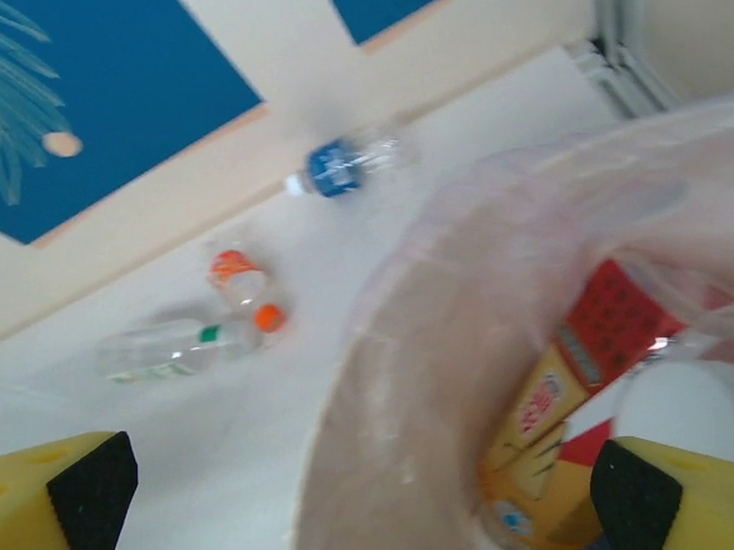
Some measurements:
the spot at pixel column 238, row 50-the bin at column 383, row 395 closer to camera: The bin at column 383, row 395
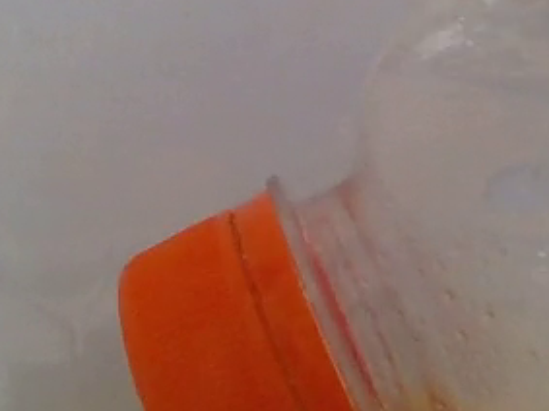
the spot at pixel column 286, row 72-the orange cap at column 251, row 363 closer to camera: The orange cap at column 251, row 363
